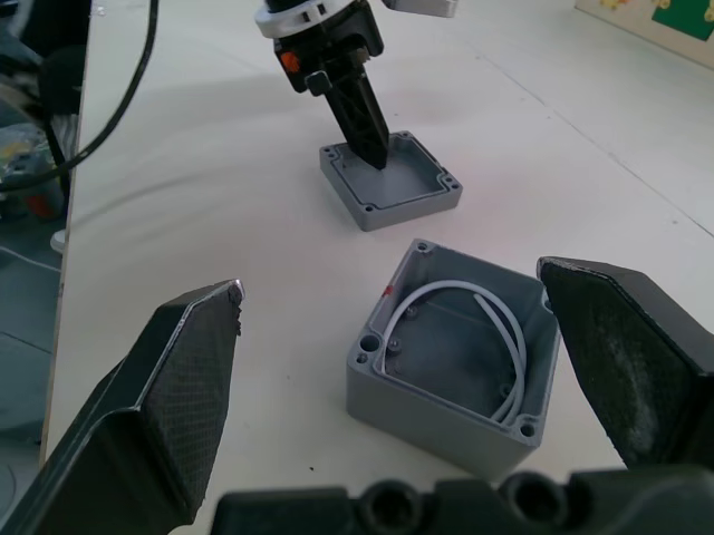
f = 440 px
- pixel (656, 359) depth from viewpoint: 6.4 cm
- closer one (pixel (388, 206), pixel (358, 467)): Pixel (358, 467)
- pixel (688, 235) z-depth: 29.6 cm
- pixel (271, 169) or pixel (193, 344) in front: Pixel (193, 344)
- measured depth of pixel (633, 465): 7.0 cm
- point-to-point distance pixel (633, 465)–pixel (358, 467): 12.0 cm
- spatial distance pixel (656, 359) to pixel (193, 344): 7.4 cm
